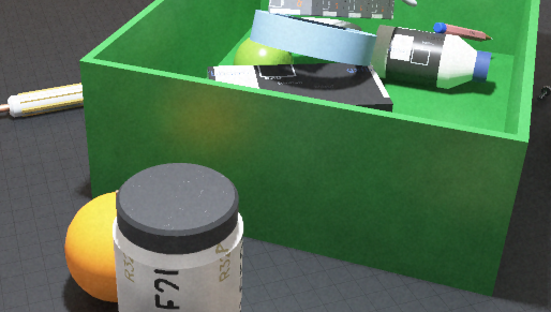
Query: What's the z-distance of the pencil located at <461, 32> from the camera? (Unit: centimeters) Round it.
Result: 78
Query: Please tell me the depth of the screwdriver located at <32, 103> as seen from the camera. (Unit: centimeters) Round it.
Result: 70
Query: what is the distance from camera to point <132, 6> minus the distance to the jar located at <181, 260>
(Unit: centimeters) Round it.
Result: 56
